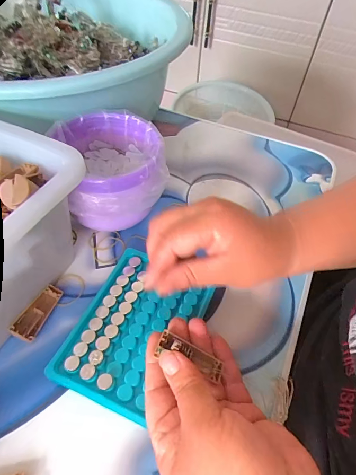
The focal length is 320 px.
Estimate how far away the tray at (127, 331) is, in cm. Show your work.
Edges: (142, 252), (68, 389)
Physical size ≈ 13.4 cm
Size in the image = √((142 - 68)² + (389 - 252)²) = 156 px
Depth = focal length · physical size / size in the image = 320 · 13.4 / 156 = 27.5 cm
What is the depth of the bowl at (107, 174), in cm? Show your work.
Edges: (47, 135), (161, 135)
Physical size ≈ 11.9 cm
Size in the image = 161 - 47 = 114 px
Depth = focal length · physical size / size in the image = 320 · 11.9 / 114 = 33.4 cm
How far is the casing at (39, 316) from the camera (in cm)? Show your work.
Edges: (53, 285), (19, 338)
Physical size ≈ 5.5 cm
Size in the image = √((53 - 19)² + (338 - 285)²) = 63 px
Depth = focal length · physical size / size in the image = 320 · 5.5 / 63 = 27.9 cm
